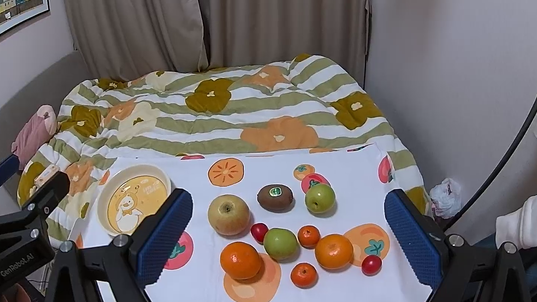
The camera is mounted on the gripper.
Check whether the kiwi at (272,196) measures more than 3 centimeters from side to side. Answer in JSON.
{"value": true}
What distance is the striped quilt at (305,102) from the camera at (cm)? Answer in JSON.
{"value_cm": 96.3}
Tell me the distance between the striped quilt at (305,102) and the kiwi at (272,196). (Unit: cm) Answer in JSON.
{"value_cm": 62.5}
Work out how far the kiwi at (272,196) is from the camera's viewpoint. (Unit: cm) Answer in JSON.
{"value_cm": 38.9}
